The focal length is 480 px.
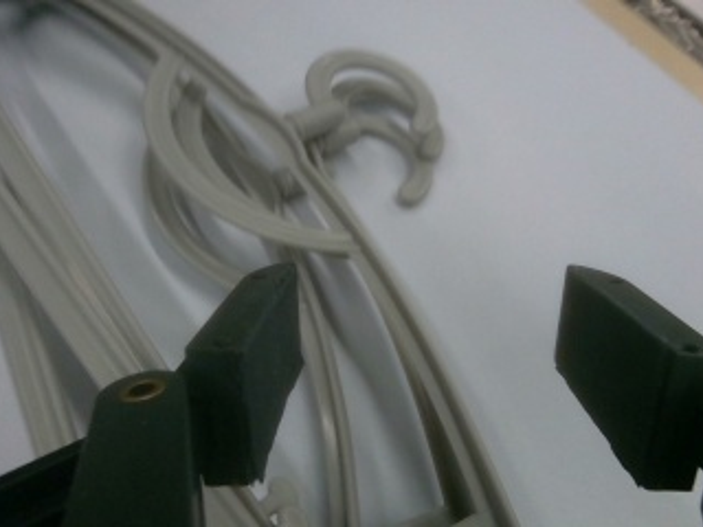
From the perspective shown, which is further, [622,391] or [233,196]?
[233,196]

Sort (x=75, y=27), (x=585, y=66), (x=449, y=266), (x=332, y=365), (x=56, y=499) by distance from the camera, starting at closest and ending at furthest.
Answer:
(x=56, y=499) → (x=332, y=365) → (x=449, y=266) → (x=75, y=27) → (x=585, y=66)

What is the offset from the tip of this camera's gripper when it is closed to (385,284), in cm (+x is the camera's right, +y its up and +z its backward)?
(-0.3, -0.2, -7.9)

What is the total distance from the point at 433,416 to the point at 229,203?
4.27 inches

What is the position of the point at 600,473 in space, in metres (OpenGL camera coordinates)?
(0.098, -0.082, -0.180)

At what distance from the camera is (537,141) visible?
0.903 ft

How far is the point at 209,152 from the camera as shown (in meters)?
0.221

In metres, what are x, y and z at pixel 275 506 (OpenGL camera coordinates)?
(-0.023, -0.076, -0.151)

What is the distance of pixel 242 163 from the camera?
0.727ft

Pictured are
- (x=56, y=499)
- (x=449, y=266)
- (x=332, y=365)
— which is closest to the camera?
(x=56, y=499)

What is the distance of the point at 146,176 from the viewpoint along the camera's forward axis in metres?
0.209

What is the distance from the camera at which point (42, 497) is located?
67 millimetres

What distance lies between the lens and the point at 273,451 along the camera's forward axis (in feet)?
0.548

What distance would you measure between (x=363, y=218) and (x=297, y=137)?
4.7 centimetres

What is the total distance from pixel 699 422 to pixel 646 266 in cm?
20.4

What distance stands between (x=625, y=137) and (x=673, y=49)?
0.182m

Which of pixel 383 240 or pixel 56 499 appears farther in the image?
pixel 383 240

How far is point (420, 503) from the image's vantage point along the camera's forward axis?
0.165 m

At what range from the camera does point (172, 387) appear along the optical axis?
0.066 m

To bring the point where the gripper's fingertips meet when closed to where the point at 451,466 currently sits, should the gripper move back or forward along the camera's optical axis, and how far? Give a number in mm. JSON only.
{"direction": "forward", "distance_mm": 45}

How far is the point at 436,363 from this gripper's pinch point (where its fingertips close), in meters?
0.074

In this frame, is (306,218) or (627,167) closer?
(306,218)

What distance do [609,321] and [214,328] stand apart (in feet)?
0.217

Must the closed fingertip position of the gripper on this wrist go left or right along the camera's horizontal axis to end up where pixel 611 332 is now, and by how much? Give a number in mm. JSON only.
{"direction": "right", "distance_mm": 28}

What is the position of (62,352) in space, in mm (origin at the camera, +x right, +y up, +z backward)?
(-101, -31, -174)

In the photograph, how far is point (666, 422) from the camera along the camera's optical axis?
0.220 feet

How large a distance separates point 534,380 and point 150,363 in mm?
151
